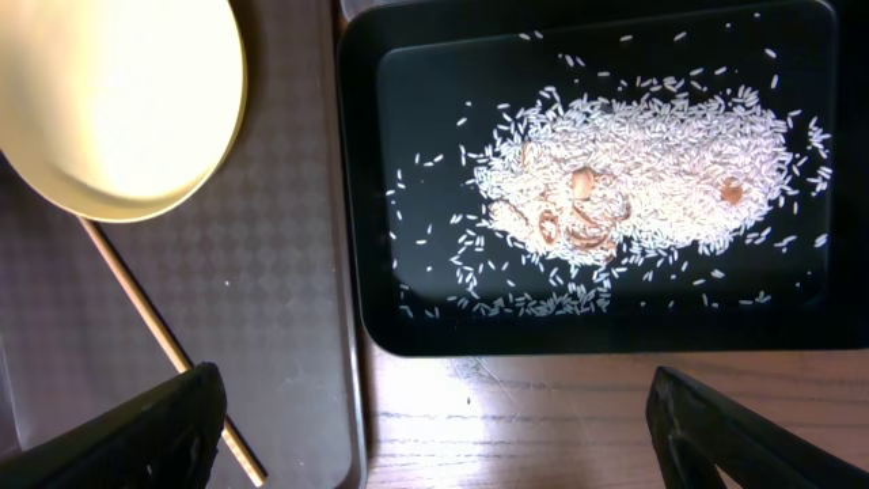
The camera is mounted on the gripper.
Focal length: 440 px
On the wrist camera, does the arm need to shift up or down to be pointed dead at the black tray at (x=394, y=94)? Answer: Up, toward the black tray at (x=394, y=94).
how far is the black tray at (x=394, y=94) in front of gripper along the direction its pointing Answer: 0.207 m.
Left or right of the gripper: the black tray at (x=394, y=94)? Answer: My answer: left.
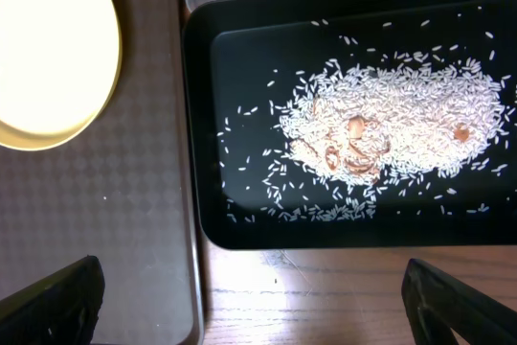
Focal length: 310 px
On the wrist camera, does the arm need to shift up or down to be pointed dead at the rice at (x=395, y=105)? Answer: Up, toward the rice at (x=395, y=105).
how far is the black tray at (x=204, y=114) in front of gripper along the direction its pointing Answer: 0.186 m.
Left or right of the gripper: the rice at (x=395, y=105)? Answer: My answer: right.
